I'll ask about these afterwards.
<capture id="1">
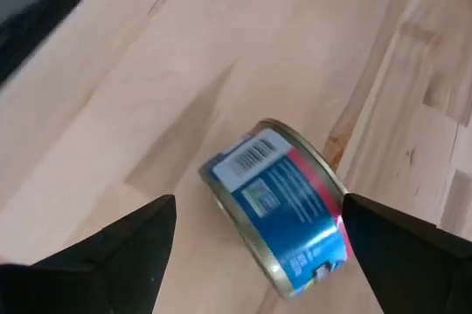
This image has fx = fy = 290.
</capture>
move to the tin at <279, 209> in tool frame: 0.006 m to the right / 0.002 m down / 0.000 m forward
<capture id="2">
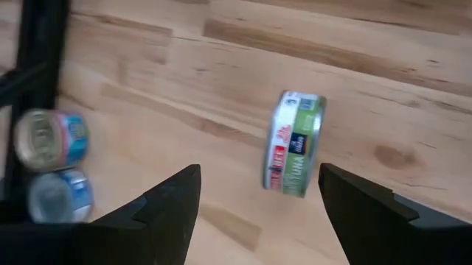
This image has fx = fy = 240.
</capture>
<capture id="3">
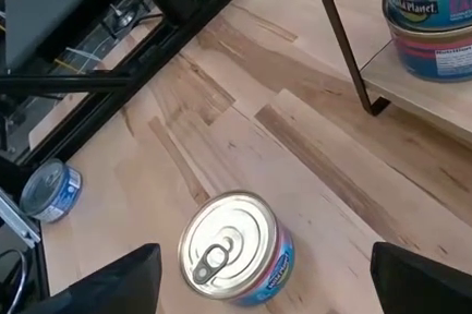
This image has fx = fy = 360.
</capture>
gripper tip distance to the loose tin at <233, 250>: 0.144 m
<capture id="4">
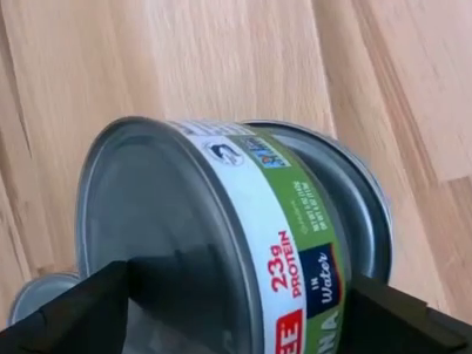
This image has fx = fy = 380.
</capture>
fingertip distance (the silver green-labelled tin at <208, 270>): 0.027 m
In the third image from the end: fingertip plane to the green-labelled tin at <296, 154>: 0.048 m
